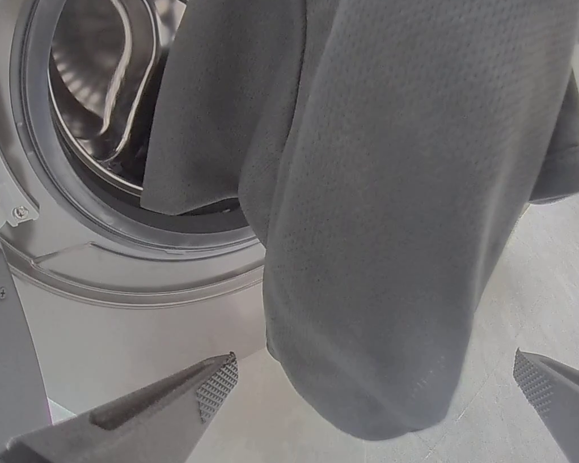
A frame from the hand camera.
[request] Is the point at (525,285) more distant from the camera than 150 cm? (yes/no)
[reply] No.
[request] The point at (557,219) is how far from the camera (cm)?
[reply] Approximately 100.0 cm.
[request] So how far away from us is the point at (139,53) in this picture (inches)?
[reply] Approximately 14.7 in.
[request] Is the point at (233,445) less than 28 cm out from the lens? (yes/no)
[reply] No.
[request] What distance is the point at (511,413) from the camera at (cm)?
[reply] Approximately 44.5 cm.
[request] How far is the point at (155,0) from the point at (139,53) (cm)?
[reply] Approximately 7.7 cm.
